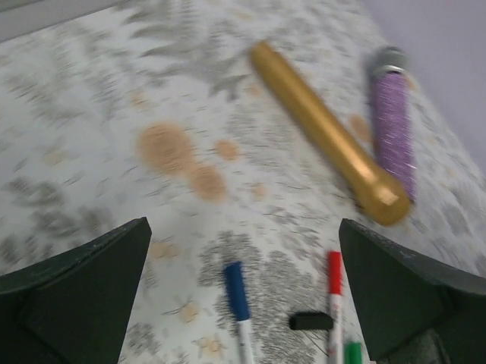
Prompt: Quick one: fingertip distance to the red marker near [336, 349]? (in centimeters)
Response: 18.5 cm

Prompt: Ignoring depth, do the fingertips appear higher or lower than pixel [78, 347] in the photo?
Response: higher

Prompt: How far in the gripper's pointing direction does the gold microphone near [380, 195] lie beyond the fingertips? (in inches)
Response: 4.7 in

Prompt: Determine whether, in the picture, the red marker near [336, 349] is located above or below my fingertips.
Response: below

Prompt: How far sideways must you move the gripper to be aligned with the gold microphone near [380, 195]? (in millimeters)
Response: right: 136 mm

